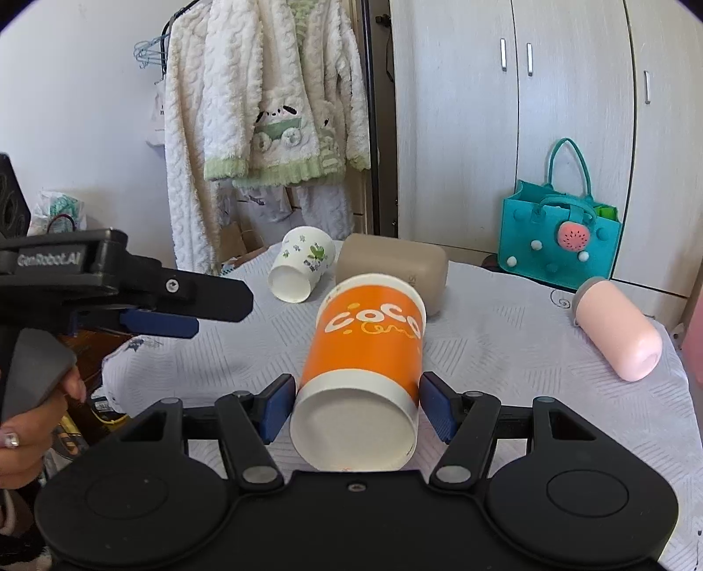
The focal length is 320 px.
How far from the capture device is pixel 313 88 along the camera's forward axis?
688 millimetres

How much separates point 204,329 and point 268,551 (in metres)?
0.34

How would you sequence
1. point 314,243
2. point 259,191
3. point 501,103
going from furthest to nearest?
point 259,191, point 501,103, point 314,243

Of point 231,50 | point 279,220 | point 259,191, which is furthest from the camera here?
point 279,220

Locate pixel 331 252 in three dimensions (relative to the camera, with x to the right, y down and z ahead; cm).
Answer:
(-2.8, -6.7, 40.6)

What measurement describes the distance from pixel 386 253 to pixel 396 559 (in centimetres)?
29.3

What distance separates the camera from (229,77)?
0.53 m

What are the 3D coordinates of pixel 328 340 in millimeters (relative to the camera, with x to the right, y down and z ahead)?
(-11, 15, 139)

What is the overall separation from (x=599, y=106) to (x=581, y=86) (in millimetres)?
72

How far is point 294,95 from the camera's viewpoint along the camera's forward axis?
2.070 feet

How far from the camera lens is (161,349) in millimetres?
304

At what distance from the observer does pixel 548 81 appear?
59.2cm

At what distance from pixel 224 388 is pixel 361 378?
0.19 metres

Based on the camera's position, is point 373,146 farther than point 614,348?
Yes

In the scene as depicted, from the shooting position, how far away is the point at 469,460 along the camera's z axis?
6.1 centimetres

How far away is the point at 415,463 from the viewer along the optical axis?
0.20 m

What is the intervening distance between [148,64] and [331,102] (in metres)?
0.78

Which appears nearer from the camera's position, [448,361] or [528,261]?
[448,361]

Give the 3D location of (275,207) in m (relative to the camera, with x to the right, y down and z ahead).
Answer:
(-0.328, -0.412, 1.292)

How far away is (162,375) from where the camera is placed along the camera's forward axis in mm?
270

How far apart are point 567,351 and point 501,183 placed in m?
0.68

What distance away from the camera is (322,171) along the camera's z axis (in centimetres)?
73.6

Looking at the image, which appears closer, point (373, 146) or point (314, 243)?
point (314, 243)
